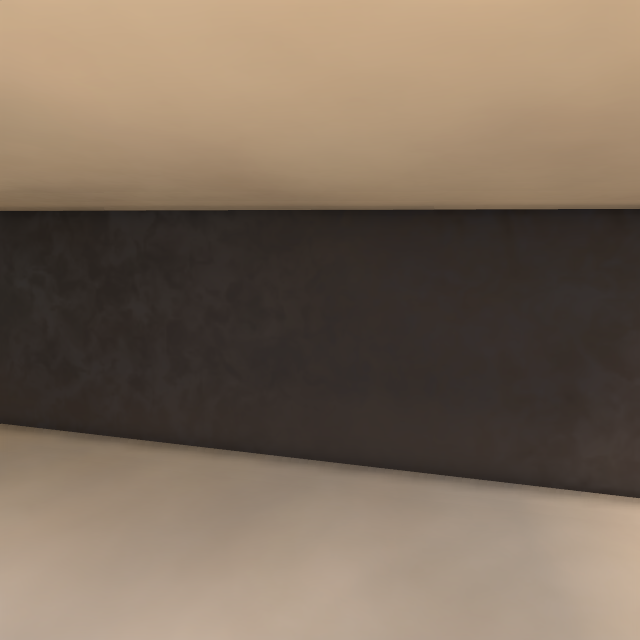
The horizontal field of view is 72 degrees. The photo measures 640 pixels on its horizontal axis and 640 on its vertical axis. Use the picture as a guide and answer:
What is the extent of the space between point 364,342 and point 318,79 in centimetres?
41.5

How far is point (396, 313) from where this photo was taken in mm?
575

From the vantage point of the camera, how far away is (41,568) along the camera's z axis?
1.235 feet

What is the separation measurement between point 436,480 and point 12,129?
1.813 feet

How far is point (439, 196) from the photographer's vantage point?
0.468m

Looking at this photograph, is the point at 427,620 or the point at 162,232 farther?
the point at 162,232

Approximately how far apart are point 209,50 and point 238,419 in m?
0.527

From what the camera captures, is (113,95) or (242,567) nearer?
(113,95)

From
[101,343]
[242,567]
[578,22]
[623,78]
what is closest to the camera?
[578,22]

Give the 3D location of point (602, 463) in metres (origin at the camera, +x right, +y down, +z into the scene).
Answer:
(0.343, 0.174, 0.538)

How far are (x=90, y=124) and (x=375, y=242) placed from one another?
0.369 meters

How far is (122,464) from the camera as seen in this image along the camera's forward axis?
0.584 meters

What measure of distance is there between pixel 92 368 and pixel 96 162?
40.9cm

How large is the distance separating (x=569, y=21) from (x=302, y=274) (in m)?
0.461

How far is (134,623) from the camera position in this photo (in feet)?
1.051

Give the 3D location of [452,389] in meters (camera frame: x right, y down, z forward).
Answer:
(0.170, 0.089, 0.568)

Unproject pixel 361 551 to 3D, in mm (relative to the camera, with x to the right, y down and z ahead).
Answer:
(39, 216, 413)

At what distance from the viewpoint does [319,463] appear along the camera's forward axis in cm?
60.6

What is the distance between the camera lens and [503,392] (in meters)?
0.555

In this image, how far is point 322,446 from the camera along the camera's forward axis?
2.007ft

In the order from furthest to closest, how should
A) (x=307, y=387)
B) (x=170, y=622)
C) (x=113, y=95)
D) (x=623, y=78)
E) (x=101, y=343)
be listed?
1. (x=101, y=343)
2. (x=307, y=387)
3. (x=170, y=622)
4. (x=113, y=95)
5. (x=623, y=78)

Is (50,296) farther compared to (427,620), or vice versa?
(50,296)

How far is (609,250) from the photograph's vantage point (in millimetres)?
517
